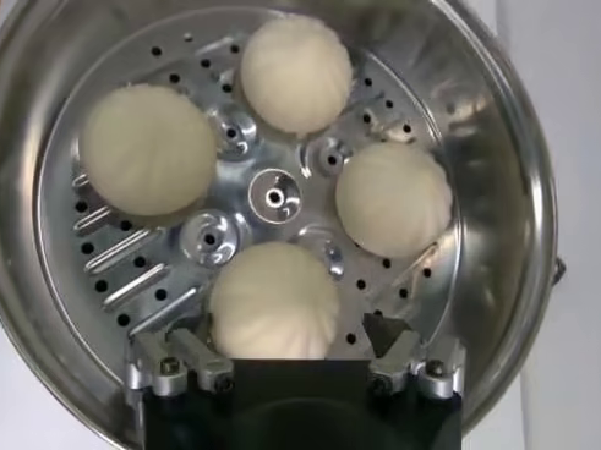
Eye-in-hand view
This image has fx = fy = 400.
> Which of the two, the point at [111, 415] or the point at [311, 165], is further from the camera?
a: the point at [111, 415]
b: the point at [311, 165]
b
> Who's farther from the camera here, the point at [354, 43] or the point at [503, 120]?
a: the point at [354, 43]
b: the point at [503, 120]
a
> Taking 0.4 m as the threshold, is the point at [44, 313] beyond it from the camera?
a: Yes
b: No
b
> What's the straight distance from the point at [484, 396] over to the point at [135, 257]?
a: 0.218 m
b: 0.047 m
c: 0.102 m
a
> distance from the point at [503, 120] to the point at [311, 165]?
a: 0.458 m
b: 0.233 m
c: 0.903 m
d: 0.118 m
d
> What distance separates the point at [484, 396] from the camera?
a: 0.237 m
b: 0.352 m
a
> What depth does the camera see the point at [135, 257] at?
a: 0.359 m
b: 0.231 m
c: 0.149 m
b
